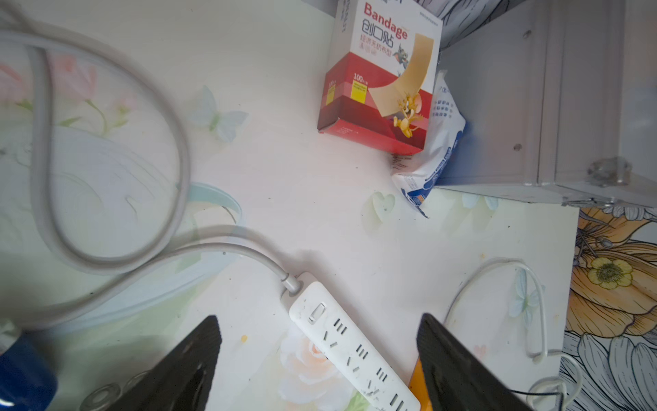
Q: how far ahead of the gripper tips is the white power strip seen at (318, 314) along its axis
Options: 0.047 m | 0.087 m
A: 0.087 m
